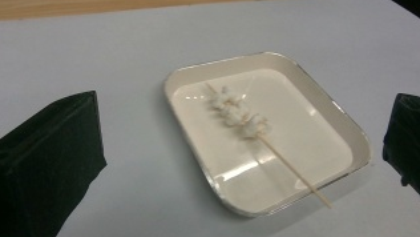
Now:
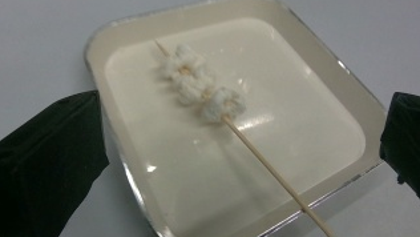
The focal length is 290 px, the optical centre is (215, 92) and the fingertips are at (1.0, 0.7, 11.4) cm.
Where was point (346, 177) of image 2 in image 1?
[339, 175]
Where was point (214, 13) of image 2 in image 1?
[246, 65]
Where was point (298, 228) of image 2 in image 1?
[308, 207]
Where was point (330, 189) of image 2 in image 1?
[329, 180]
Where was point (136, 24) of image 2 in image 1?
[193, 70]
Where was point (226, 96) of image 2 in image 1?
[259, 119]
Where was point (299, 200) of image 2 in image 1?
[310, 185]
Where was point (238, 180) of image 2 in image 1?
[267, 175]
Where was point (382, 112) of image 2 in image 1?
[363, 135]
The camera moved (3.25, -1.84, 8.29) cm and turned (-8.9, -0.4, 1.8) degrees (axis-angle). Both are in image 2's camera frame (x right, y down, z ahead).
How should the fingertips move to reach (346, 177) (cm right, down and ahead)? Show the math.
In image 1: (339, 175)
Lens distortion: small
Corrected for the turn = (339, 175) rotated by (8.9, 0.4, -1.8) degrees = (339, 124)
Shift in y = 124 - 177 = -53 px
Pixels from centre = 124 - 92 = 32 px
Depth = (focal length * move down - pixels from centre * move ahead) / shift = (290 * (-1.84) - 32 * 8.29) / (-53) = (-533.6 - 265.28) / (-53) = -798.88 / (-53) = 15.1 cm
Right of the camera = (x - centre x) * depth / focal length = (346 - 215) * 15.1 / 290 = 6.8 cm
Down from the camera = (y - centre y) * depth / focal length = (177 - 92) * 15.1 / 290 = 4.4 cm
Offset = (right, down, depth) - fingertips = (6.8, 4.4, 15.1) - (1.0, 0.7, 11.4) = (5.8, 3.7, 3.7) cm
Between the fingers? no
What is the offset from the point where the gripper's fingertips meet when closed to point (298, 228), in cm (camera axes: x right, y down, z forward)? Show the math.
In image 1: (308, 207)
Lens distortion: small
Corrected for the turn = (308, 207) rotated by (8.9, 0.4, -1.8) degrees = (309, 155)
Shift in y = 155 - 228 = -73 px
Pixels from centre = 155 - 92 = 63 px
Depth = (focal length * move down - pixels from centre * move ahead) / shift = (290 * (-1.84) - 63 * 8.29) / (-73) = (-533.6 - 522.27) / (-73) = -1055.87 / (-73) = 14.5 cm
Right of the camera = (x - centre x) * depth / focal length = (298 - 215) * 14.5 / 290 = 4.2 cm
Down from the camera = (y - centre y) * depth / focal length = (228 - 92) * 14.5 / 290 = 6.8 cm
Offset = (right, down, depth) - fingertips = (4.2, 6.8, 14.5) - (1.0, 0.7, 11.4) = (3.2, 6.1, 3.1) cm
Between the fingers? no
